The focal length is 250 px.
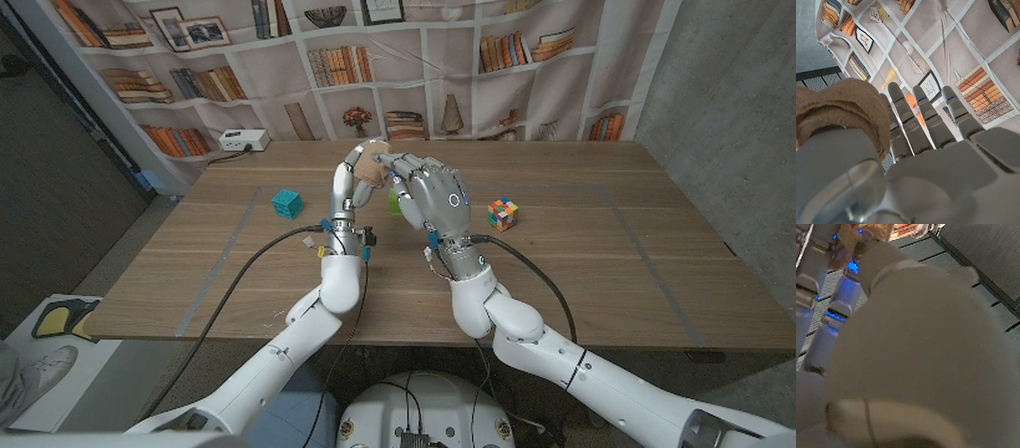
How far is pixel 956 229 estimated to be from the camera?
226.7cm

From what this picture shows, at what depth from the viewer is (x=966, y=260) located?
229.9cm

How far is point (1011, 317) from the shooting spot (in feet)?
7.097

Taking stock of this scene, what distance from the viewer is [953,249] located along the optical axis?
233.3cm

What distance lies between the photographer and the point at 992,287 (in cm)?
222.7

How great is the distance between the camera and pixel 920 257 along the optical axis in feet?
7.168

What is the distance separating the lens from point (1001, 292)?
7.269 feet

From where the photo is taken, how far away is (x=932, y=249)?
2.288m

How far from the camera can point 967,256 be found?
2311mm
